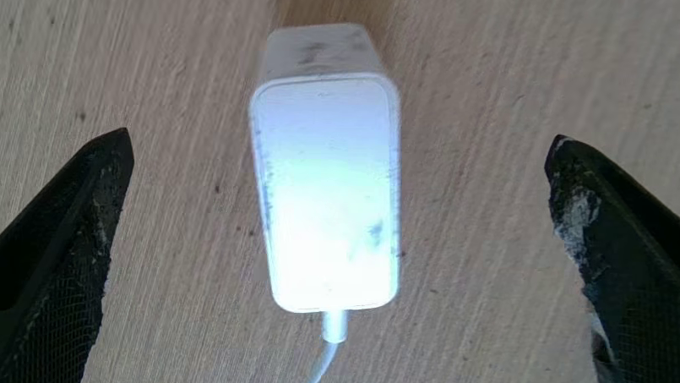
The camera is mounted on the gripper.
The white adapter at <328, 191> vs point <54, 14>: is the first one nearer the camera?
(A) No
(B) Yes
B
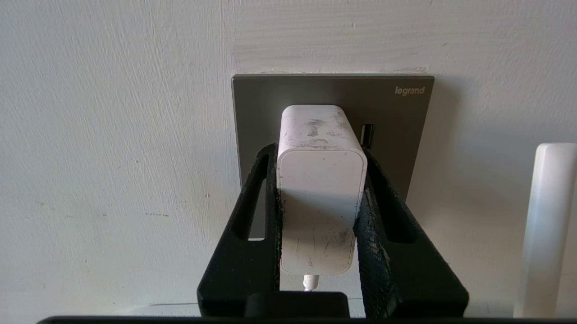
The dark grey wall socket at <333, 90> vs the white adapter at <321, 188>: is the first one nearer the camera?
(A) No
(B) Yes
A
